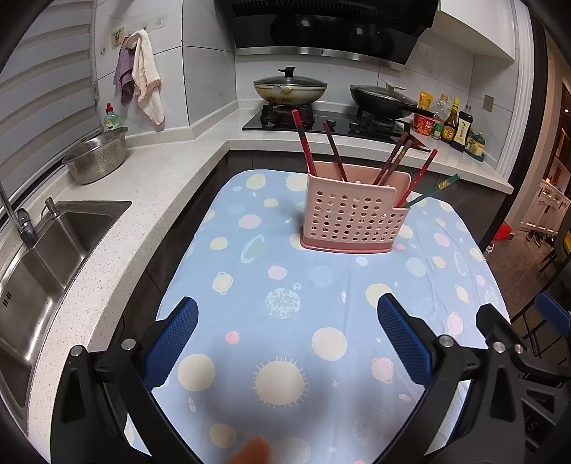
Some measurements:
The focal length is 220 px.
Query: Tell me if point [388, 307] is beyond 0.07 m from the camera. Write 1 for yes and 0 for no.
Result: 1
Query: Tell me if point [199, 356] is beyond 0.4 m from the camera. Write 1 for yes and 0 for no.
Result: 0
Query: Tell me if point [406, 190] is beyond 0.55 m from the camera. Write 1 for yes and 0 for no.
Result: 0
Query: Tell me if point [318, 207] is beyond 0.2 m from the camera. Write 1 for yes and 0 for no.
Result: 1
